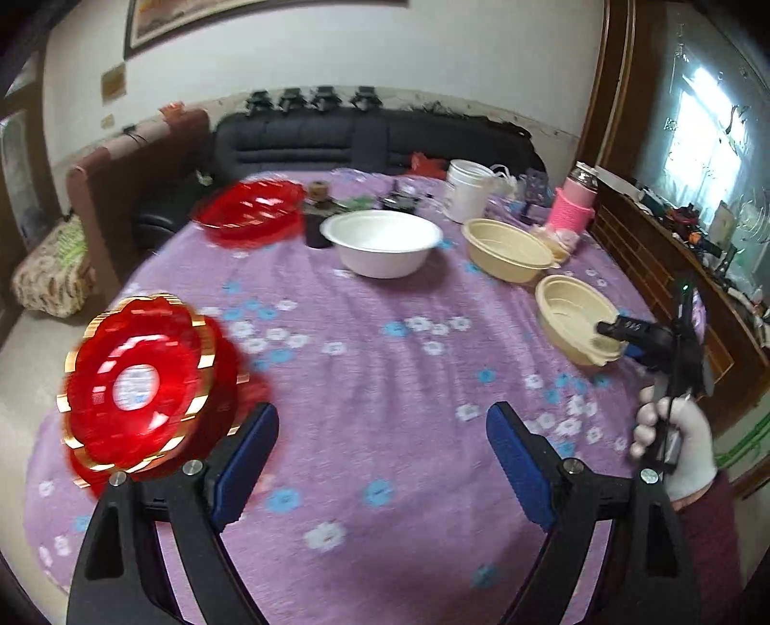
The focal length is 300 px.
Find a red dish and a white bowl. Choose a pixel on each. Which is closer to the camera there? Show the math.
Red dish: pixel (244, 209), depth ≈ 48.6 cm
White bowl: pixel (380, 250), depth ≈ 31.1 cm
Comparison: 31.1 < 48.6
Answer: white bowl
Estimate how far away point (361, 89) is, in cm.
119.3
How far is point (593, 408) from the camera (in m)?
0.260
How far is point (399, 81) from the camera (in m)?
1.195
